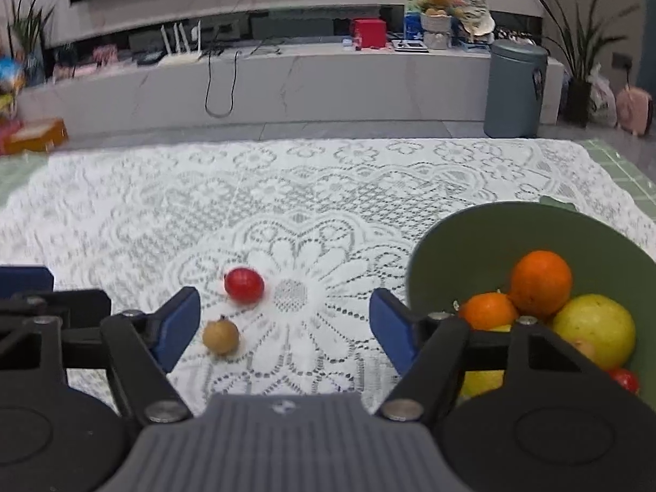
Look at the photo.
If a depth cutoff kept only the closer of the yellow fruit seen at 594,319 and the red cherry tomato seen at 244,285, would the yellow fruit seen at 594,319 be cut out?
=> no
In a swap of the yellow fruit seen at 594,319 and the small tan round fruit seen at 220,336, is the yellow fruit seen at 594,319's trip across the image toward the left or right?
=> left
